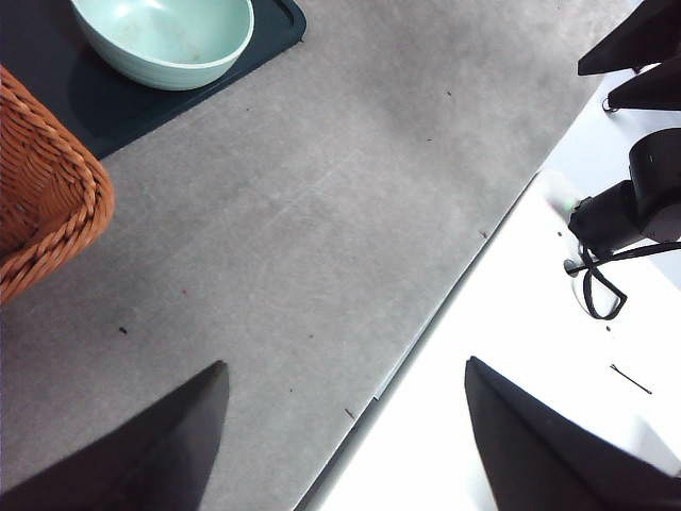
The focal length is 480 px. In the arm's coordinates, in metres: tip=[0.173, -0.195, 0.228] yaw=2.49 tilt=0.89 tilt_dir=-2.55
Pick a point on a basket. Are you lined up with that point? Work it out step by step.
Basket: at (55, 188)
Where the gripper would land if lowered straight down: (222, 448)
Offset right in the image ~ -0.113 m
Offset up in the image ~ 0.125 m
Image right, in the arm's axes = (cos(yaw), sin(yaw)) = (cos(2.49), sin(2.49)) = (-0.795, 0.606)
Image up, in the arm's axes = (-sin(yaw), cos(yaw)) = (-0.606, -0.795)
Move = offset right * image right + offset up * image up = -0.113 * (-0.795, 0.606) + 0.125 * (-0.606, -0.795) = (0.014, -0.168) m
New position = tip + move = (0.173, -0.195) + (0.014, -0.168) = (0.187, -0.363) m
Length of the move = sqrt(0.014**2 + (-0.168)**2) = 0.169 m
Lined up (within 0.02 m)? 0.169 >= 0.02, so no
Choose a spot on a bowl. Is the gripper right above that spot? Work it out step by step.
Bowl: at (171, 45)
Where the gripper would land if lowered straight down: (222, 448)
Offset right in the image ~ -0.076 m
Offset up in the image ~ 0.289 m
Image right, in the arm's axes = (cos(yaw), sin(yaw)) = (cos(2.49), sin(2.49)) = (-0.795, 0.606)
Image up, in the arm's axes = (-sin(yaw), cos(yaw)) = (-0.606, -0.795)
Move = offset right * image right + offset up * image up = -0.076 * (-0.795, 0.606) + 0.289 * (-0.606, -0.795) = (-0.115, -0.276) m
New position = tip + move = (0.173, -0.195) + (-0.115, -0.276) = (0.058, -0.471) m
Length of the move = sqrt((-0.115)**2 + (-0.276)**2) = 0.299 m
Lined up (within 0.02 m)? 0.299 >= 0.02, so no
